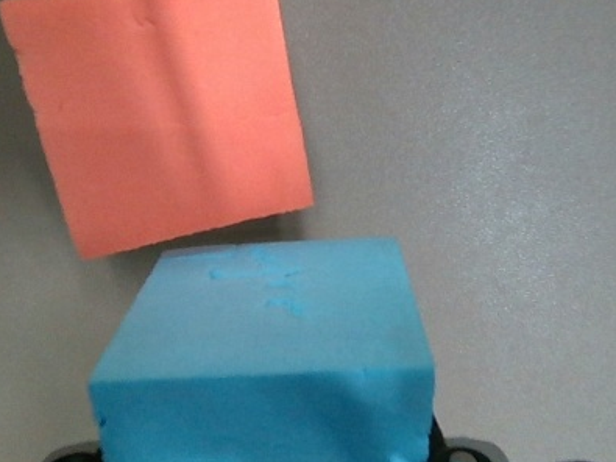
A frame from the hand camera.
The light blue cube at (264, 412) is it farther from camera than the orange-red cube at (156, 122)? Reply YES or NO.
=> NO
